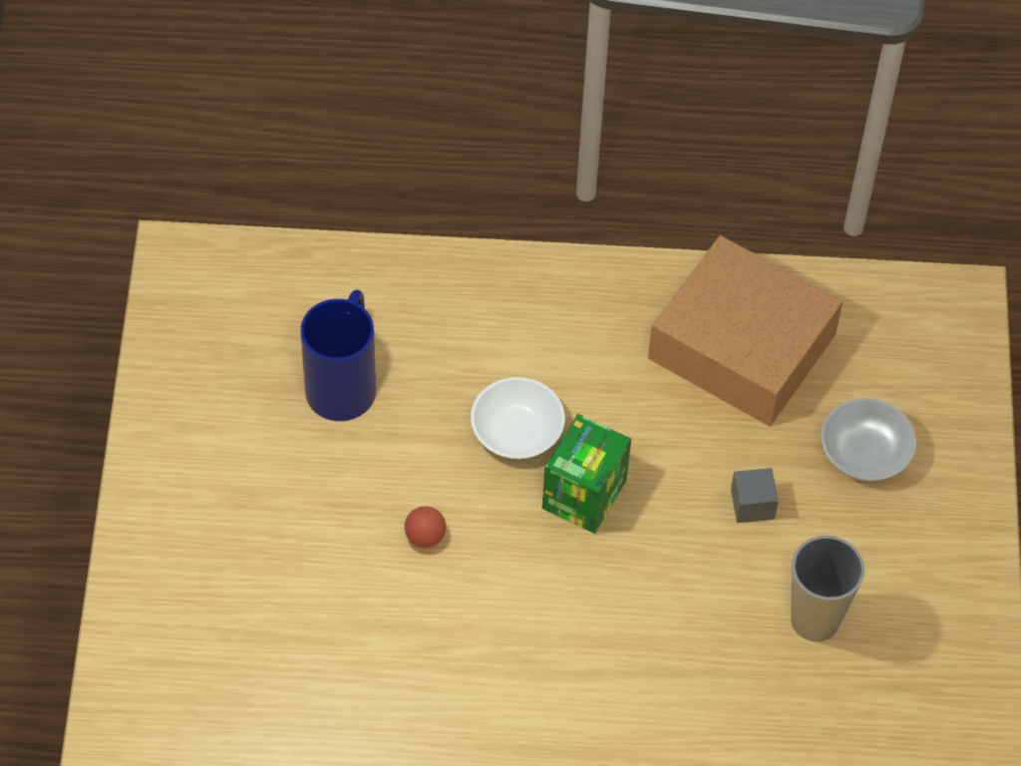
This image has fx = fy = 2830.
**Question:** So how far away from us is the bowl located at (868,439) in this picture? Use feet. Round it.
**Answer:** 9 feet

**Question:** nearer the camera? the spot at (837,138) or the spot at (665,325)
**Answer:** the spot at (665,325)

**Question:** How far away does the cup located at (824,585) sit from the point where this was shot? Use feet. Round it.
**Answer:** 9 feet

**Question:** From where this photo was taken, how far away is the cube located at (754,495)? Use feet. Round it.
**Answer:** 9 feet

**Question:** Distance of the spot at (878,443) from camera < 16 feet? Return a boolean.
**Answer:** true

